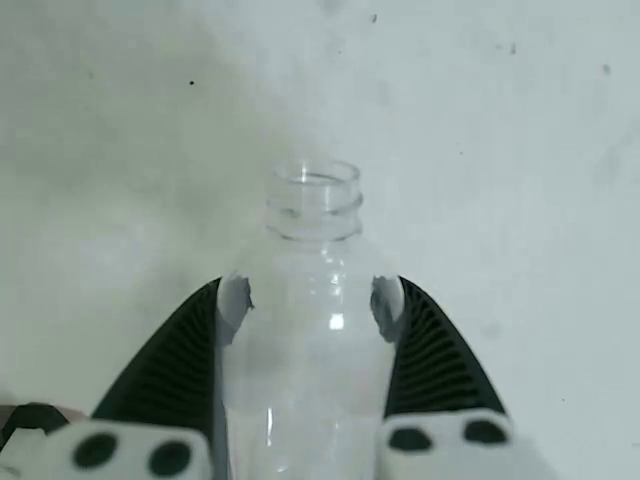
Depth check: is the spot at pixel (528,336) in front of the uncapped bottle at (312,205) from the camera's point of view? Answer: No
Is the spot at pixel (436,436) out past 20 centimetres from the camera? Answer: No
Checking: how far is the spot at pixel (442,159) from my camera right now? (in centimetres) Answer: Approx. 15 centimetres
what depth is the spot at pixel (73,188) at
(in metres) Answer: Approx. 0.14 metres
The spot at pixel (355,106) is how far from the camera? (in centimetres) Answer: Approx. 14 centimetres
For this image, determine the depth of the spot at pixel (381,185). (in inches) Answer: Approx. 6 inches
